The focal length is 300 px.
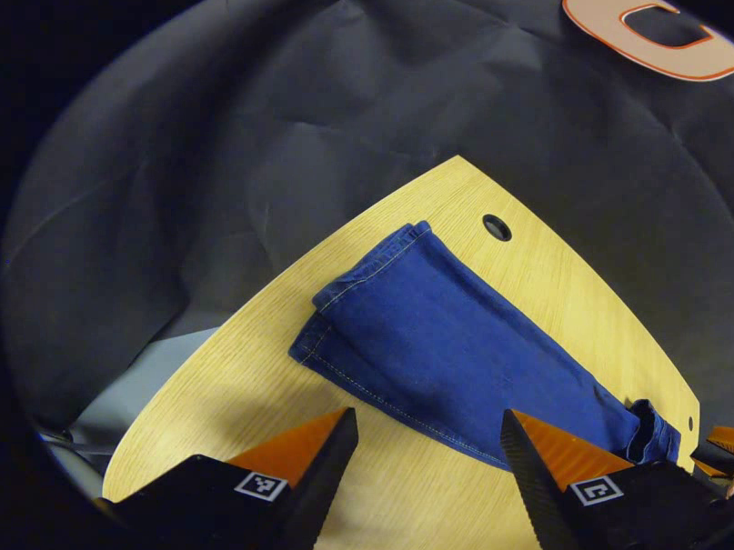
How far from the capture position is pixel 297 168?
17.82 inches

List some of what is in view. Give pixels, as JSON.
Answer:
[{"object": "jeans", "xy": [442, 344]}, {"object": "grey floor strip", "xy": [152, 371]}]

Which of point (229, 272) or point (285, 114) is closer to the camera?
point (285, 114)

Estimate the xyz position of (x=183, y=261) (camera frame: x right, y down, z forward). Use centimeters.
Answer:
(-41.9, -4.2, 56.3)

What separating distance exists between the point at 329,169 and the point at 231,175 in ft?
0.585

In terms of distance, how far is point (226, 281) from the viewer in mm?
632

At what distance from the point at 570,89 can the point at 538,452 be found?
35.0cm

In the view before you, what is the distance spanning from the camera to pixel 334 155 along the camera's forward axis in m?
0.432

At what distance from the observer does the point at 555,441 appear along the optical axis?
0.270ft

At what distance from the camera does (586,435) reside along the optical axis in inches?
7.91

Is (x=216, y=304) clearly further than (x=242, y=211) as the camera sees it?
Yes

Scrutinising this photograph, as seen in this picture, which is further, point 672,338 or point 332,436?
point 672,338

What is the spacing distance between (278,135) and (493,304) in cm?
41.7

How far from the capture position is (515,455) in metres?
0.093

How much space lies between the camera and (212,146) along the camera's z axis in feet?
1.298

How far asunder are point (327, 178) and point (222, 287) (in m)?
0.396

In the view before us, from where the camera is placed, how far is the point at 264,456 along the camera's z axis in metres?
0.087

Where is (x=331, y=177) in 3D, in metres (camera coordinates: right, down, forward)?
(-0.066, -0.184, 0.465)
